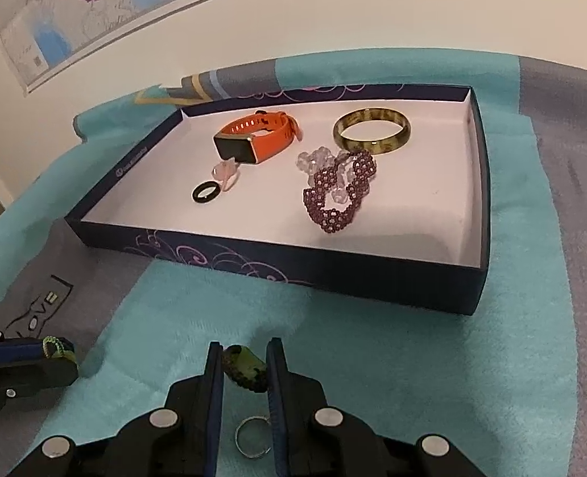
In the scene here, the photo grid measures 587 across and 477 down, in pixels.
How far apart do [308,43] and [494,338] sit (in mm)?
332

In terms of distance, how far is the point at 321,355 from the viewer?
147mm

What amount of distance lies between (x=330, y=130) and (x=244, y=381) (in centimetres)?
22.4

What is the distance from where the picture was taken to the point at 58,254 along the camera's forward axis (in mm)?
266

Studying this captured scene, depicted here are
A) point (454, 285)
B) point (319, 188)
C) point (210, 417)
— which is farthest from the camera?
point (319, 188)

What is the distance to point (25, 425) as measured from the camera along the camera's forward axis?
143mm

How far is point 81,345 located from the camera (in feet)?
0.602

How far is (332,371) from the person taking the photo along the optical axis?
0.140 m

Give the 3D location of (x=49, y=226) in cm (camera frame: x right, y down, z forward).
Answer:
(-26.5, -1.9, 31.4)

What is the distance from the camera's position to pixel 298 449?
0.070 metres

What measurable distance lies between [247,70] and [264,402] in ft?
1.173

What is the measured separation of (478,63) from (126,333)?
0.359 m

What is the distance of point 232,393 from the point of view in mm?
142

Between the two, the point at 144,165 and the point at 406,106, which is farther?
the point at 144,165

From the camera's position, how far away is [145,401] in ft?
0.482

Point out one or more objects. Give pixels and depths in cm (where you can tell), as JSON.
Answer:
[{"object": "dark green pendant", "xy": [243, 366], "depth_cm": 11.7}, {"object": "thin metal ring", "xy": [255, 436]}]

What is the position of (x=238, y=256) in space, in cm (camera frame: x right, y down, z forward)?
(-2.8, 1.0, 17.9)

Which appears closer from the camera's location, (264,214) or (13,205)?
(264,214)
